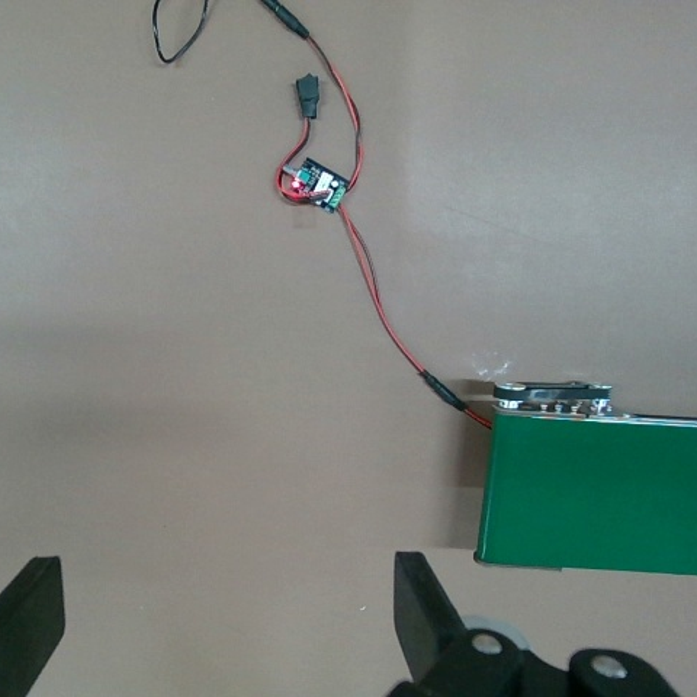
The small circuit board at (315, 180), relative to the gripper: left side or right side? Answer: Right
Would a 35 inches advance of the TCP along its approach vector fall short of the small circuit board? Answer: No
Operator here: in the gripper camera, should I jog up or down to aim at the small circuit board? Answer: Up
